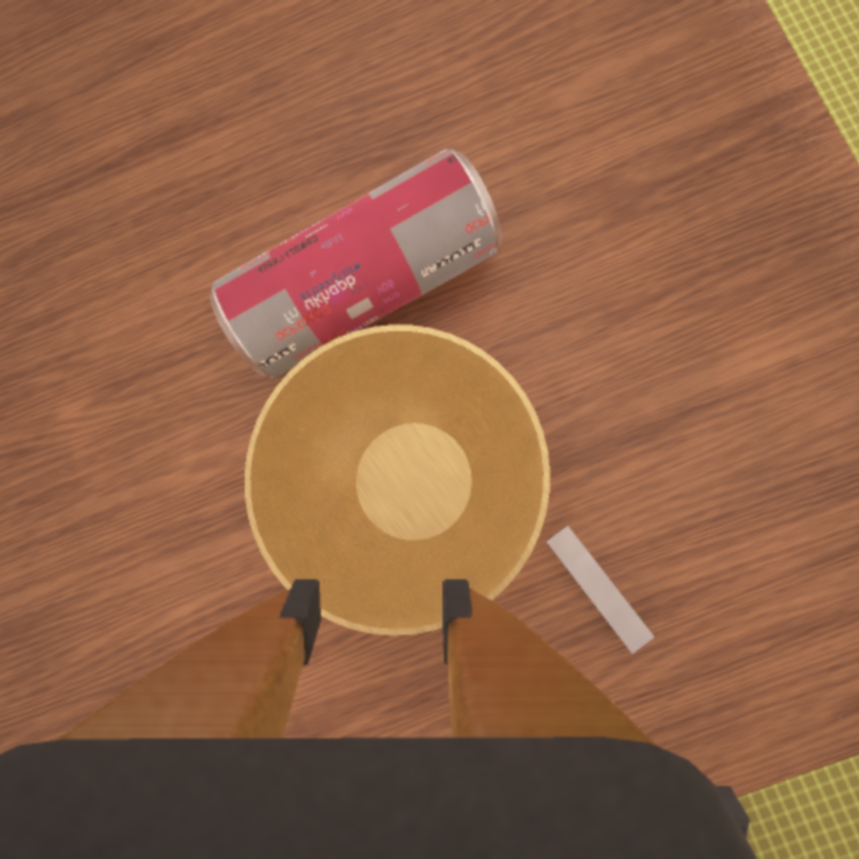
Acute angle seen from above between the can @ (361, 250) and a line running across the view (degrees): 28
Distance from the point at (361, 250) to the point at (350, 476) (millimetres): 108
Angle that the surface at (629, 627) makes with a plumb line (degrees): 90
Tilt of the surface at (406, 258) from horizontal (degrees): 42
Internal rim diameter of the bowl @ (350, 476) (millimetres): 119
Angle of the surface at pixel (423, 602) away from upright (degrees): 24
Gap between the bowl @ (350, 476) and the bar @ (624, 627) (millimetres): 27
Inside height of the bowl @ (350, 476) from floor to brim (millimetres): 56
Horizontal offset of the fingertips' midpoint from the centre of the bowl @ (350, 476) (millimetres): 37
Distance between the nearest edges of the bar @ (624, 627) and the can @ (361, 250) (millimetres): 131
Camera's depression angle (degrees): 80
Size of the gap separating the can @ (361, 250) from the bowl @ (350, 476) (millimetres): 19
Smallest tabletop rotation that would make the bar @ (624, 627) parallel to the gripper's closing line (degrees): 53
